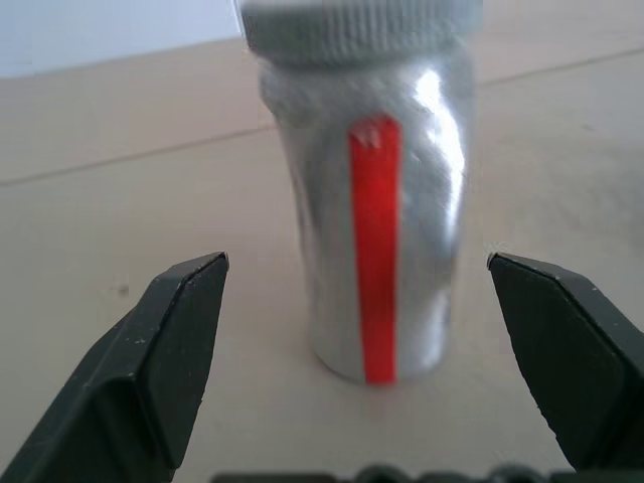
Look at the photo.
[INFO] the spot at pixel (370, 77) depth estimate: 7.7 centimeters
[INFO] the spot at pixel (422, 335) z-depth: 13.0 centimeters
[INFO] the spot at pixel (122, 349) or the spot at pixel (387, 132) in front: The spot at pixel (122, 349)
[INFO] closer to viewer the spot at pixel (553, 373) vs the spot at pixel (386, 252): The spot at pixel (553, 373)
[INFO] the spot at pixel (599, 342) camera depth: 6.4 centimeters
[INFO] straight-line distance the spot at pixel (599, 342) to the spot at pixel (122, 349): 7.6 centimeters
